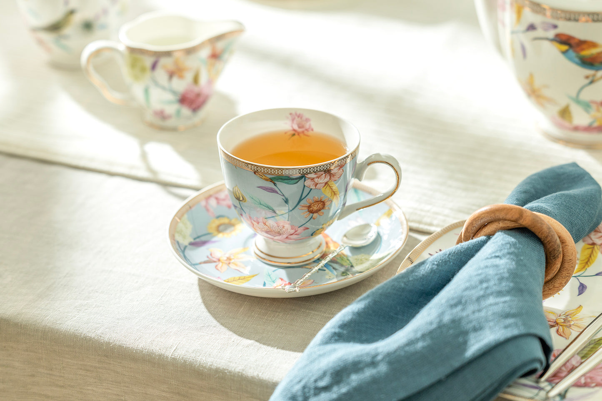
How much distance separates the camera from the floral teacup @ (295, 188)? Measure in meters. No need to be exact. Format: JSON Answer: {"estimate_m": 0.49}
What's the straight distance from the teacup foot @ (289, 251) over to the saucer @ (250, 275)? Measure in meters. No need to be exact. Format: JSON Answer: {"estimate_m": 0.03}
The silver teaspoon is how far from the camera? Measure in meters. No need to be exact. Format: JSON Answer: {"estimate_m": 0.55}
